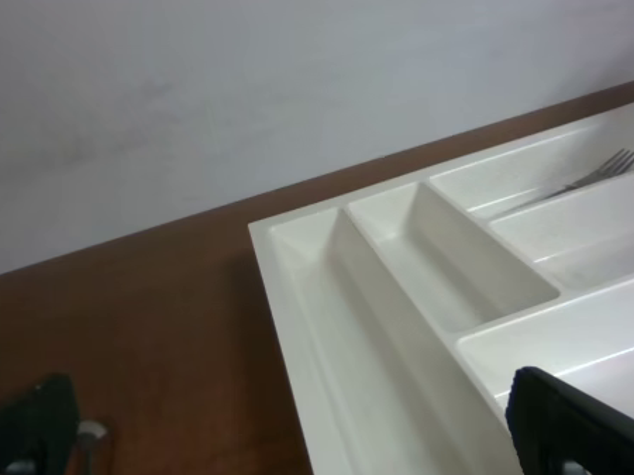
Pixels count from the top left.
From fingertips to the tray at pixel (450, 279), what's the distance? Give it in millimetres.
314

